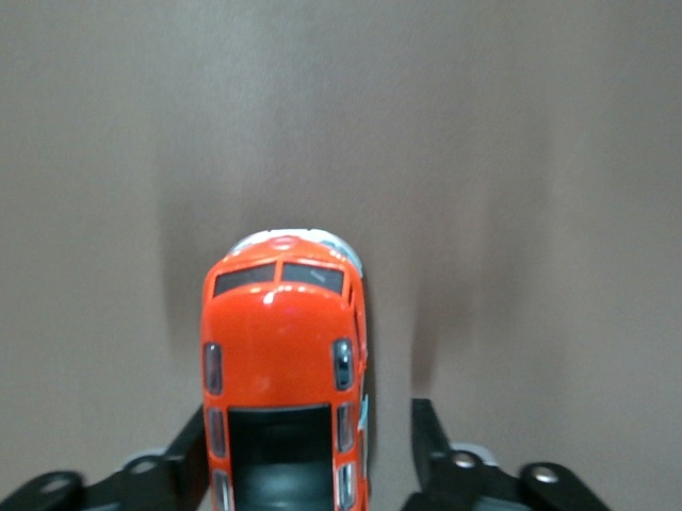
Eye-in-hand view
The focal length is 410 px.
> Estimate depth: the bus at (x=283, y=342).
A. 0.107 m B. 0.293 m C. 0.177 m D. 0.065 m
A
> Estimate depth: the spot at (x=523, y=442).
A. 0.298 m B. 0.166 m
B
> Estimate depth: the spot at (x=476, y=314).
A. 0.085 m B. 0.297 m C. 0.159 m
C
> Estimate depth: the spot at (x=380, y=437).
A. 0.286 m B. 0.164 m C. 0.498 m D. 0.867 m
B
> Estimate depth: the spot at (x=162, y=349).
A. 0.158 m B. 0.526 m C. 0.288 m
A
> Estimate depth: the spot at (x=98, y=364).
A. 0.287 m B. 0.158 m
B
